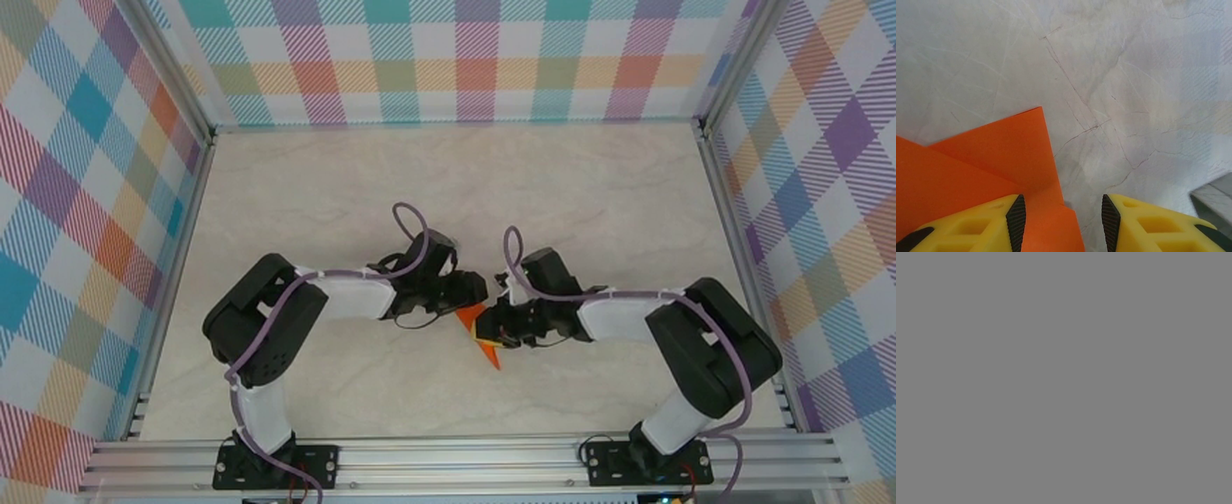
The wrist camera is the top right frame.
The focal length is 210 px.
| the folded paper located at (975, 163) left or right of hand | Left. |
